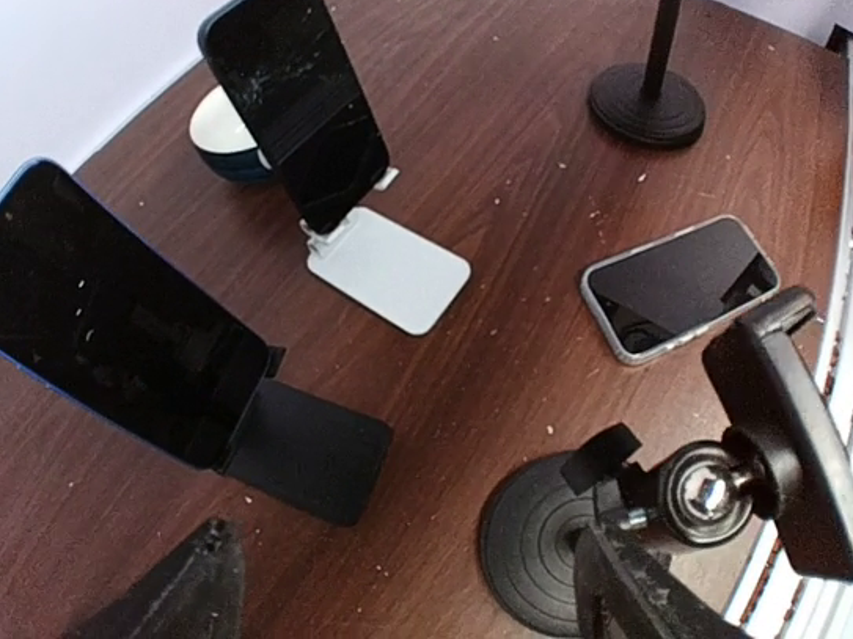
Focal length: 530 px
Operator: Drag the black stand seen at (649, 105) horizontally toward the nearest side edge of the frame. Which of its sides is at the back, right or left?
Robot: Left.
Operator: From the camera's view, to which side is the dark phone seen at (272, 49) displaced from the gripper, left or right?
Robot: Left.
Operator: Which way, left or right, would I slide the gripper in a photo edit to move it away from the dark phone?
Robot: Right.
